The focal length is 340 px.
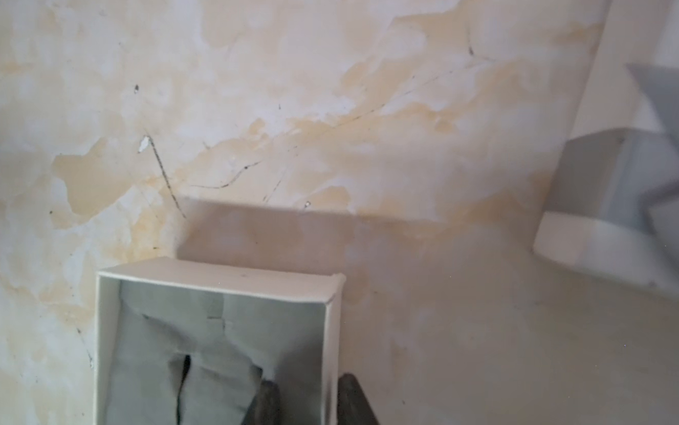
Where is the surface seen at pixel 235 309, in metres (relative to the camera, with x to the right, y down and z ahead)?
(-0.031, 0.026, 0.100)

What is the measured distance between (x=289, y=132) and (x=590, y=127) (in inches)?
3.44

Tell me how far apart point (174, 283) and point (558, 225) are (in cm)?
10.9

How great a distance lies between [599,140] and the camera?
8.9 cm

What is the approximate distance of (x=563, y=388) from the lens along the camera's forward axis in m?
0.110

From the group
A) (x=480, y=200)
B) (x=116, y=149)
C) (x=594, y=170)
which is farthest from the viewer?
(x=116, y=149)

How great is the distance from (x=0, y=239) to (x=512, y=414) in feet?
0.727

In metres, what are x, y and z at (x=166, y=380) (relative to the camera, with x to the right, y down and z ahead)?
(-0.053, 0.047, 0.101)

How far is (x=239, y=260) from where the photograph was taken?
12.7cm

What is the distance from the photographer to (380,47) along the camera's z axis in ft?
0.376

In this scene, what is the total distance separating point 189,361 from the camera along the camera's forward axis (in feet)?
0.338

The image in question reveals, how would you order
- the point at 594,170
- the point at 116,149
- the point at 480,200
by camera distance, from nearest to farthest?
the point at 594,170
the point at 480,200
the point at 116,149

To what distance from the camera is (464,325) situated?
114 millimetres

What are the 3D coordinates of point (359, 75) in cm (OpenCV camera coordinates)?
(0.6, -4.3, 11.6)

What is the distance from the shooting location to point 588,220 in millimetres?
85

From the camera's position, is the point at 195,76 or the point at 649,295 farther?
the point at 195,76

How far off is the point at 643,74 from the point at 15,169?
227 mm

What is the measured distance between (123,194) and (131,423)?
80mm

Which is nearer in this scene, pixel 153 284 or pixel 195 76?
pixel 153 284

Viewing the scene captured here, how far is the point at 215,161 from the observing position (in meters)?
0.127

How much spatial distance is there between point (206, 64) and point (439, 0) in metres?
0.085

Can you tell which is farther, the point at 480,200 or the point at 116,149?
the point at 116,149

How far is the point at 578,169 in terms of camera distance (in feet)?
0.311
